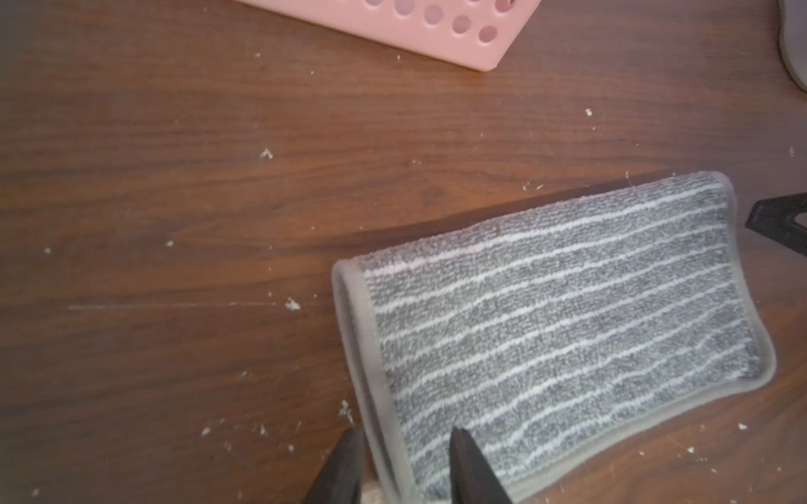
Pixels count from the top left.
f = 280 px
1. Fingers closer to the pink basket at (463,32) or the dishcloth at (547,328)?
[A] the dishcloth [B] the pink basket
[A] the dishcloth
